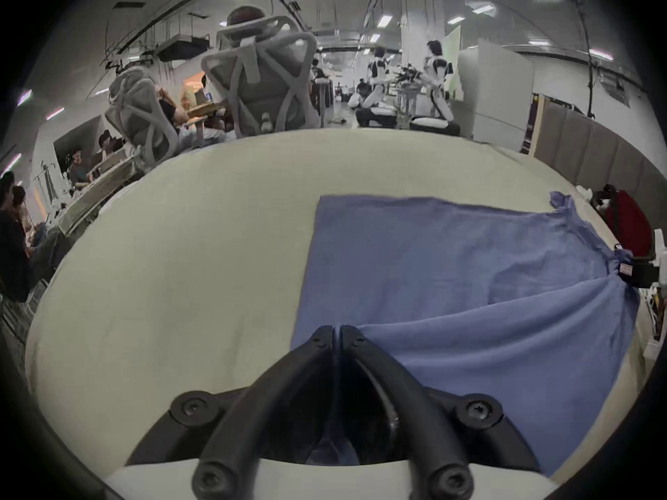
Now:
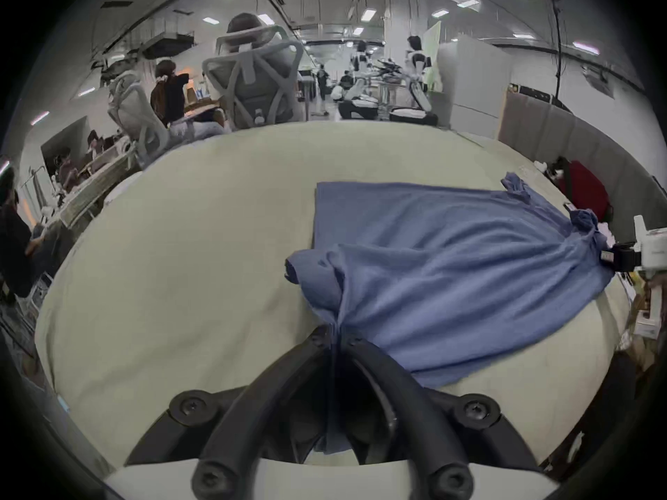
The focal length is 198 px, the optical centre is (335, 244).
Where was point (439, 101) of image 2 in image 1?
[461, 110]
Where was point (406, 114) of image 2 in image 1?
[427, 123]
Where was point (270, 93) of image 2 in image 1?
[279, 95]
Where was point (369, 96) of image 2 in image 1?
[387, 104]
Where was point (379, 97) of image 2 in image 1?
[398, 105]
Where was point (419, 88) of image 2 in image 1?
[440, 96]
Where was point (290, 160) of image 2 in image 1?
[289, 186]
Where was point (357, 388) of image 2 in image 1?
on the gripper
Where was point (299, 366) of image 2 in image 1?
on the gripper
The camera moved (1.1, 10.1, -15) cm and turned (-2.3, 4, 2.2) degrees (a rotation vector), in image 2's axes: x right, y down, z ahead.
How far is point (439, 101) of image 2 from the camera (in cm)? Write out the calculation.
In image 1: (461, 110)
Lens distortion: too large to triangulate
Estimated depth ~ 243.1 cm
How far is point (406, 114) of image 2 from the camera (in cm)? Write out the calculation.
In image 1: (427, 123)
Lens distortion: too large to triangulate
Estimated depth ~ 229.8 cm
